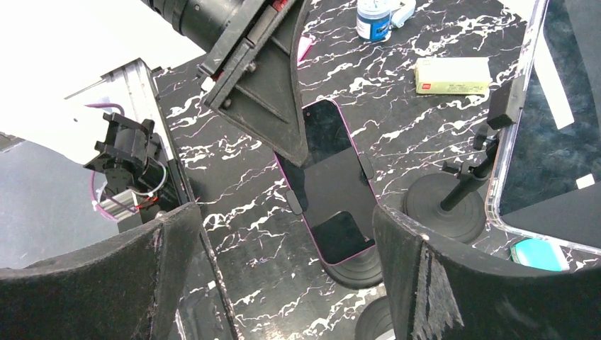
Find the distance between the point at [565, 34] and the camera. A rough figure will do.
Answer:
17 cm
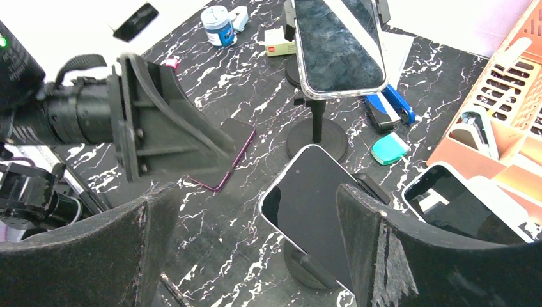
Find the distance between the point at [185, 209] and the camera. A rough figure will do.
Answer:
49 cm
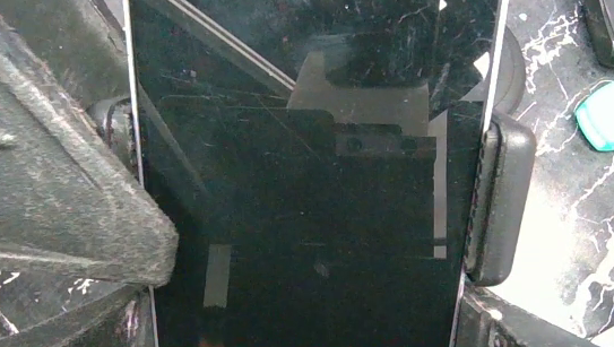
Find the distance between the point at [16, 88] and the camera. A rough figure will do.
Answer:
8 cm
